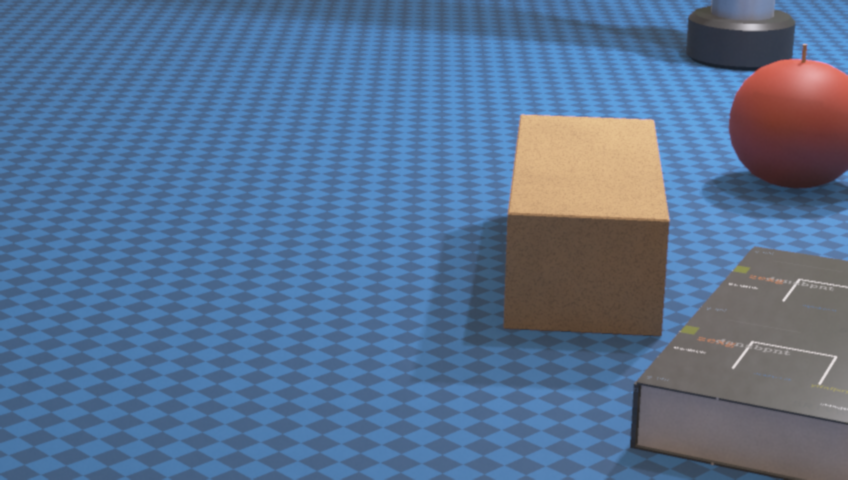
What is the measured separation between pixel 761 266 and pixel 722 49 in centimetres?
51.1

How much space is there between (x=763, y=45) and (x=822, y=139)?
32.2 cm

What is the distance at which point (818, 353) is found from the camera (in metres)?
0.69

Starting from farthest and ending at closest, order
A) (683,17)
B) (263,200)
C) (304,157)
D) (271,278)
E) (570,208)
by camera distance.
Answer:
(683,17) → (304,157) → (263,200) → (271,278) → (570,208)

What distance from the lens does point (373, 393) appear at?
714mm

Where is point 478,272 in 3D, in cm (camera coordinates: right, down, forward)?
(2.7, 1.6, 85.4)

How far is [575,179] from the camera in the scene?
81.5cm

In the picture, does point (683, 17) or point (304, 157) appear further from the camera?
point (683, 17)

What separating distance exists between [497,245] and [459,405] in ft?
0.66

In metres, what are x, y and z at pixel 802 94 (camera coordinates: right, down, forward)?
(0.210, -0.081, 0.959)

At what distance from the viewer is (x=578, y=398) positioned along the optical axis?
71.3cm

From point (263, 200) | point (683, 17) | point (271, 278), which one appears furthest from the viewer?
point (683, 17)

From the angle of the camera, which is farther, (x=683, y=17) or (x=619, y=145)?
(x=683, y=17)

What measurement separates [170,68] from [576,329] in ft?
1.83

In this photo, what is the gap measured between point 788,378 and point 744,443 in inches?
1.34

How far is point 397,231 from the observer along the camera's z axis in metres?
0.91

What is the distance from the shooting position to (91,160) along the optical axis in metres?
1.02

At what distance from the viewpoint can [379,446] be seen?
66.7 centimetres

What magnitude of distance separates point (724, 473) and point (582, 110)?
0.54m

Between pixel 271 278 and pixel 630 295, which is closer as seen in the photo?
pixel 630 295

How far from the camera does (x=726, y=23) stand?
126.7 centimetres

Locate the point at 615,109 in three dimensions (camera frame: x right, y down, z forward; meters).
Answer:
(0.128, -0.087, 1.161)

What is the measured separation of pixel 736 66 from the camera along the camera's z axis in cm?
127.1
